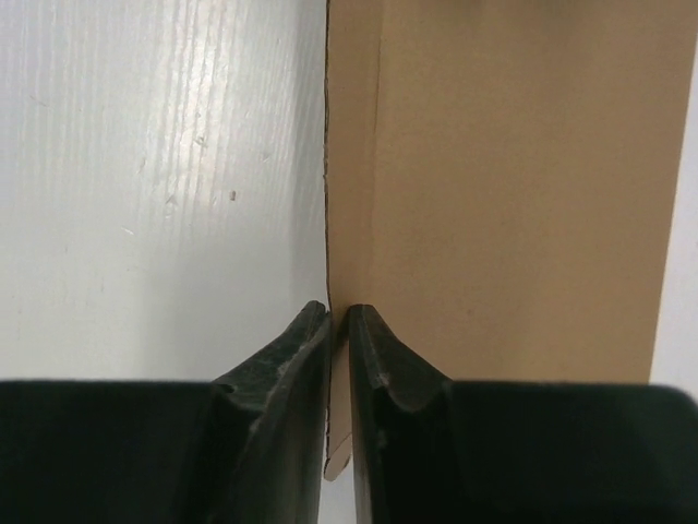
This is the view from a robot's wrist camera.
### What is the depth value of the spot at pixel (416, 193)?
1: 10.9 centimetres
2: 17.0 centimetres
2

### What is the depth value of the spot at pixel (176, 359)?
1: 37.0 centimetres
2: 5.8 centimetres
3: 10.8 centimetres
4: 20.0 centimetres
4

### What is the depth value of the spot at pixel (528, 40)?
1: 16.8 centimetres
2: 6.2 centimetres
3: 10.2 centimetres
1

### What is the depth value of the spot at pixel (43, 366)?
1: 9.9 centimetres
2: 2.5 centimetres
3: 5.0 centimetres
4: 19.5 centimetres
4

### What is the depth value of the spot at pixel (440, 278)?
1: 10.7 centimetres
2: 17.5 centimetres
2

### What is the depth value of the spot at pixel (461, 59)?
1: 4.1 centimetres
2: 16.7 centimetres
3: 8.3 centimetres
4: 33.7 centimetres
2

